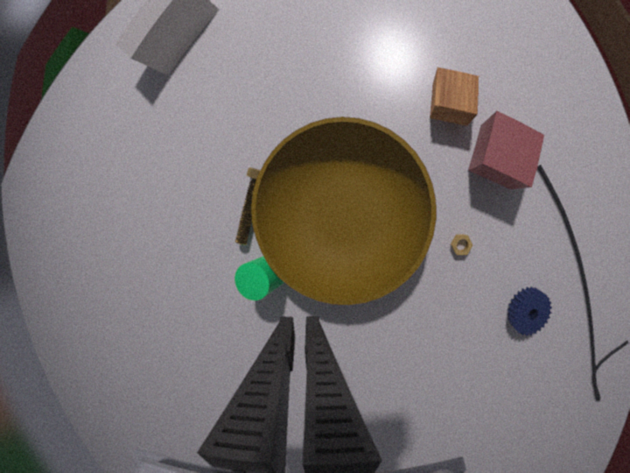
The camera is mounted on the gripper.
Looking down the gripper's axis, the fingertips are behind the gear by 2 cm.
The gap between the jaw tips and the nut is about 12 cm.
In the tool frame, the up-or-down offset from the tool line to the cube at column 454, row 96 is 11 cm up.
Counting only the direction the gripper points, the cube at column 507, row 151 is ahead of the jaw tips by 4 cm.
